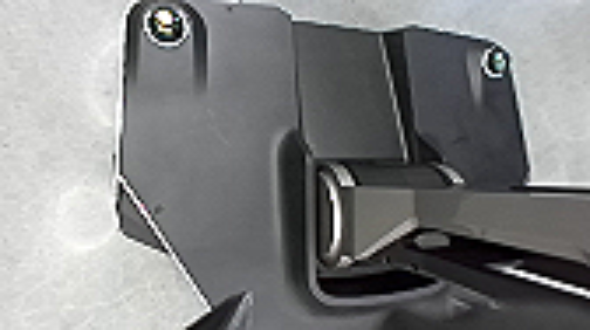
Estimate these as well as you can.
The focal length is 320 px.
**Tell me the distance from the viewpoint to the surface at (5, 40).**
Estimated at 0.615 metres.

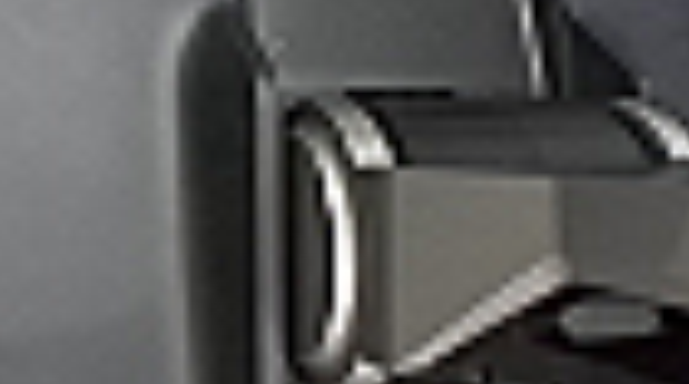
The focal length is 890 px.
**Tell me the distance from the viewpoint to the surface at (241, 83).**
Estimated at 0.412 metres.

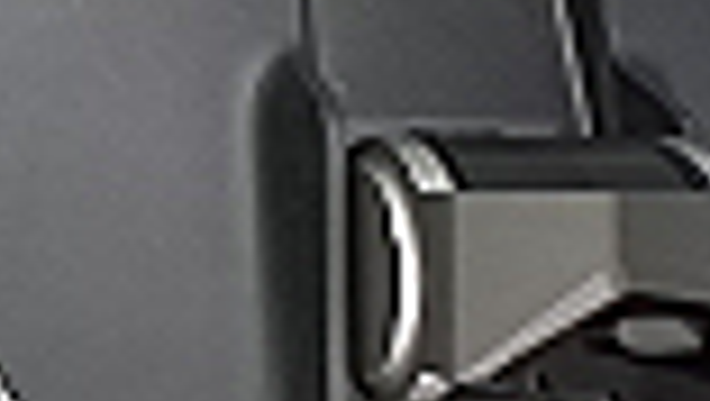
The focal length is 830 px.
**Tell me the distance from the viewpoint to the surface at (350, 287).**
Estimated at 0.382 metres.

